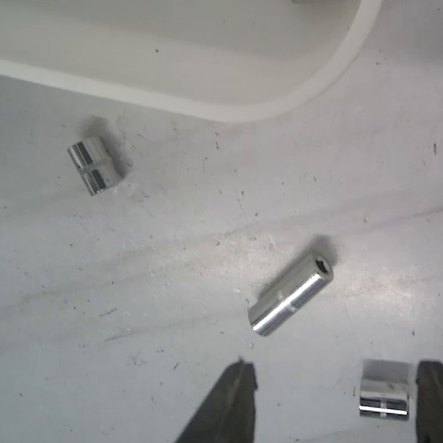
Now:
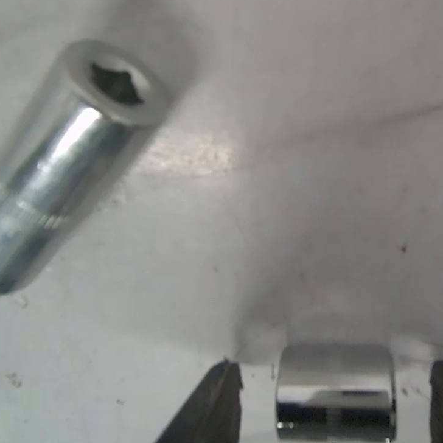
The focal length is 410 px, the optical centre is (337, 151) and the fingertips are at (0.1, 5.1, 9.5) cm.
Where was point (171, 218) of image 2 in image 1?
[323, 312]
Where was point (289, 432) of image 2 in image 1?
[365, 412]
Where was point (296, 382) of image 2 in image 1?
[369, 390]
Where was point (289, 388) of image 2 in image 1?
[367, 392]
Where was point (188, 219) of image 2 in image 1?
[329, 313]
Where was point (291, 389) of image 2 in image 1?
[367, 392]
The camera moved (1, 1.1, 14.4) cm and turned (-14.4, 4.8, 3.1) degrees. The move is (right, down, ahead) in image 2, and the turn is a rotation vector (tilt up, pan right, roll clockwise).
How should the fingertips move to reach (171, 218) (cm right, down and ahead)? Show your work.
Match in image 1: (323, 312)
Lens distortion: small
Without the rotation = (323, 312) rotated by (14.4, -4.8, -3.1) degrees = (296, 204)
Disparity in x = 296 - 171 = 125 px
Pixels from centre = 296 - 337 = -41 px
Depth = (focal length × move right - pixels from centre × move ahead) / disparity = (410 × 1 - (-41) × 14.4) / 125 = (410 - (-590.4)) / 125 = 1000.4 / 125 = 8.0 cm
Right of the camera = (x - centre x) × depth / focal length = (171 - 337) × 8.0 / 410 = -3.2 cm
Down from the camera = (y - centre y) × depth / focal length = (218 - 151) × 8.0 / 410 = 1.3 cm
Offset = (right, down, depth) - fingertips = (-3.2, 1.3, 8.0) - (0.1, 5.1, 9.5) = (-3.3, -3.8, -1.5) cm
Is that point where the fingertips would close? no
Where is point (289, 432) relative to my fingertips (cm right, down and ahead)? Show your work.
Match in image 1: (365, 412)
Lens distortion: small, but non-square pixels can throw off triangulation
Depth ≈ 9.0 cm
Right of the camera ≈ -1.0 cm
Down from the camera ≈ 5.7 cm
Offset = (right, down, depth) - fingertips = (-1.0, 5.7, 9.0) - (0.1, 5.1, 9.5) = (-1.1, 0.6, -0.5) cm
Is that point where the fingertips would close? yes
